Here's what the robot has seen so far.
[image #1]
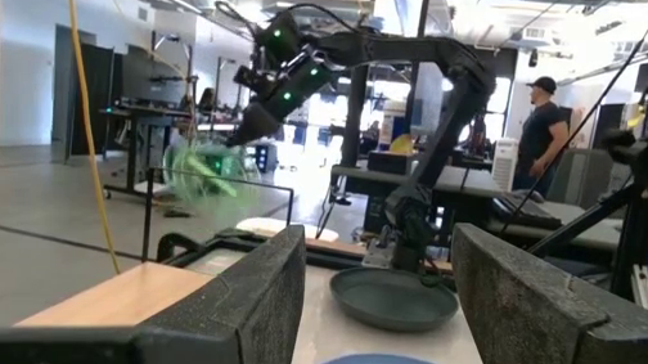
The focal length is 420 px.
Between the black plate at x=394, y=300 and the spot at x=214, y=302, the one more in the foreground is the spot at x=214, y=302.
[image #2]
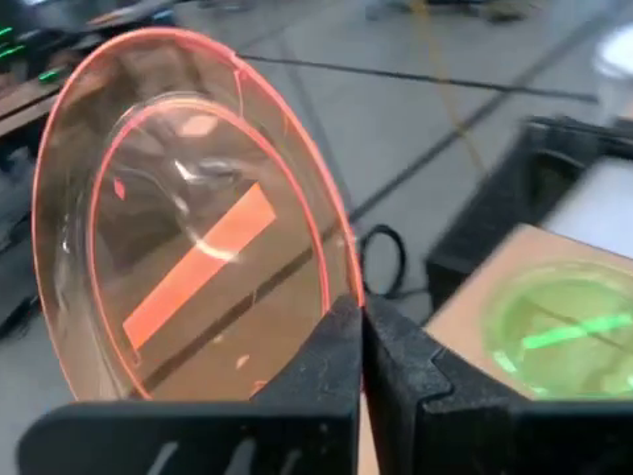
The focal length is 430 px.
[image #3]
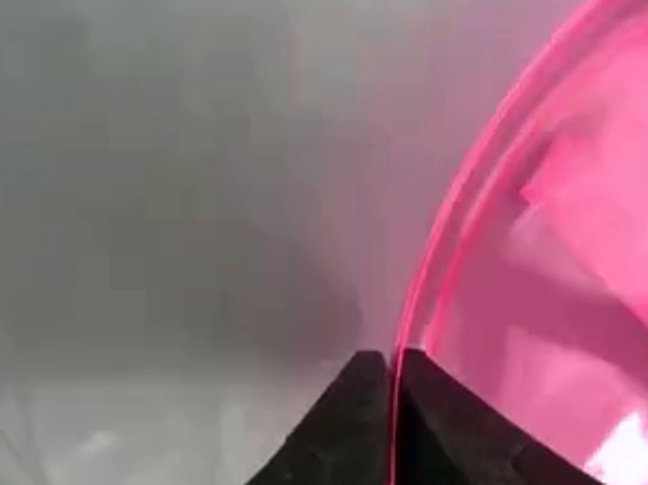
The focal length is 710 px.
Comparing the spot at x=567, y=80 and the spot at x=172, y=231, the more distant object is the spot at x=567, y=80.
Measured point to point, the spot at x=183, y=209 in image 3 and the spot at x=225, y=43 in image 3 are 0.02 meters apart.
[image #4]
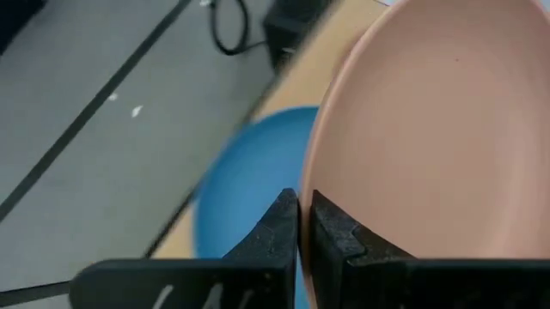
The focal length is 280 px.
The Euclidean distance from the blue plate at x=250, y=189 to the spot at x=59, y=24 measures 2.02 meters.
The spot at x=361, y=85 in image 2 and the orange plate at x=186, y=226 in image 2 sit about 3.21 meters from each other.
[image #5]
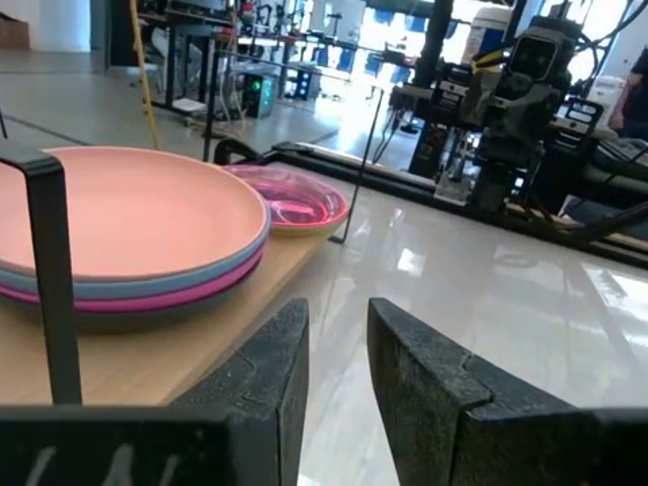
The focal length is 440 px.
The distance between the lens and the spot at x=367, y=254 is 0.52 meters.
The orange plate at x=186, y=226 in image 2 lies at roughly 0.16 meters from the camera.
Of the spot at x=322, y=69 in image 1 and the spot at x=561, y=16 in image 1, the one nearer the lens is the spot at x=322, y=69 in image 1.
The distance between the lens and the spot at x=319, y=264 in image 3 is 0.11 meters.
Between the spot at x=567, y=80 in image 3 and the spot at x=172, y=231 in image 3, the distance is 0.07 meters.
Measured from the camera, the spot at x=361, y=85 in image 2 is 3.14 meters away.
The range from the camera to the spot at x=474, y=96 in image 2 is 2.59 meters.
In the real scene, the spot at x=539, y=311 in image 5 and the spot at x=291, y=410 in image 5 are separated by 0.48 meters, point to point.
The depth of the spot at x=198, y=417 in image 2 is 0.04 meters.
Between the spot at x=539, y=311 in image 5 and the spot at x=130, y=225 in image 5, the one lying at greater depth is the spot at x=539, y=311 in image 5.
